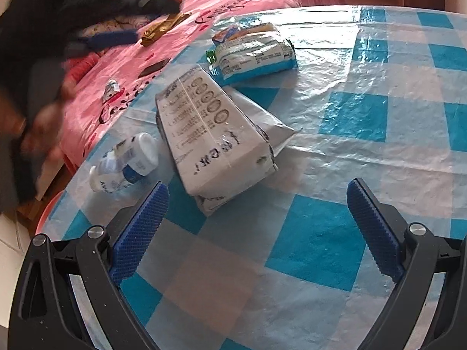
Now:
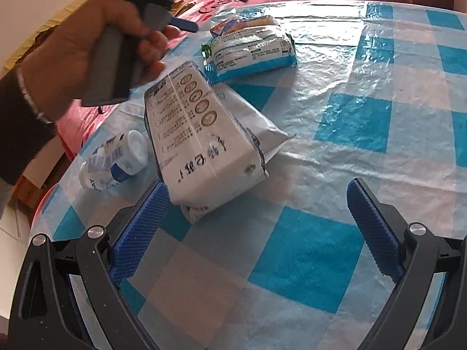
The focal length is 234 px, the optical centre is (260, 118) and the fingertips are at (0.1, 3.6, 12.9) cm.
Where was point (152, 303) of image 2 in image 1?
[169, 297]
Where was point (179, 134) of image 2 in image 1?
[193, 132]
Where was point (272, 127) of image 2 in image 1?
[279, 123]
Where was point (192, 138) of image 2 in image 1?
[205, 135]
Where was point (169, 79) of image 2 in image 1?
[180, 82]
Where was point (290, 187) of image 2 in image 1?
[299, 176]
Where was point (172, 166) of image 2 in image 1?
[187, 160]
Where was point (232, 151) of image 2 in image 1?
[245, 145]
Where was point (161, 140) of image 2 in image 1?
[176, 138]
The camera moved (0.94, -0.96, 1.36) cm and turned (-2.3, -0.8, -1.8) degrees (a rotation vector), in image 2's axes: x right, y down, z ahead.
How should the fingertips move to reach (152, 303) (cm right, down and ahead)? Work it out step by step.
Same point in image 1: (169, 297)
Lens distortion: too large to triangulate
Depth ≈ 11.2 cm
Right of the camera ≈ -7.6 cm
Down from the camera ≈ 12.9 cm
From the fingertips = (right, down, depth) - fingertips = (-7.6, 12.9, 11.2) - (0.1, 3.6, 12.9) = (-7.7, 9.3, -1.7) cm
Is that point where the fingertips would close? no
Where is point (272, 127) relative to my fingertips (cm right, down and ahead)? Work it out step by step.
Same point in image 1: (279, 123)
Lens distortion: small
Without the rotation = (279, 123) rotated by (2.3, 0.8, 1.8) degrees = (282, 114)
Shift in y = 114 - 127 = -13 px
Pixels from centre = 114 - 118 = -4 px
Depth = (focal length * move down - pixels from centre * move ahead) / shift = (234 * (-0.96) - (-4) * 1.36) / (-13) = (-224.64 - (-5.44)) / (-13) = -219.2 / (-13) = 16.9 cm
Right of the camera = (x - centre x) * depth / focal length = (272 - 260) * 16.9 / 234 = 0.9 cm
Down from the camera = (y - centre y) * depth / focal length = (127 - 118) * 16.9 / 234 = 0.7 cm
From the fingertips = (right, down, depth) - fingertips = (0.9, 0.7, 16.9) - (0.1, 3.6, 12.9) = (0.8, -2.9, 4.0) cm
Is that point where the fingertips would close? no
